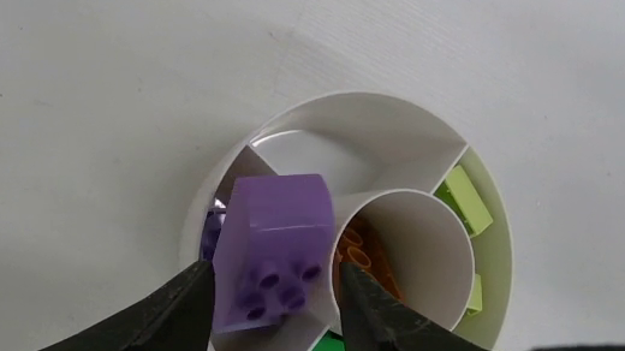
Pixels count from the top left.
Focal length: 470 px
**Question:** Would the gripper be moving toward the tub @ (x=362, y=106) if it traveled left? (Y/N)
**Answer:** N.

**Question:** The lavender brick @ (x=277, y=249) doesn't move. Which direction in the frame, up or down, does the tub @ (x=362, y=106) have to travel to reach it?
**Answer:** Down.

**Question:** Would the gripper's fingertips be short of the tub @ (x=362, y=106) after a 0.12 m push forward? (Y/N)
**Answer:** N.

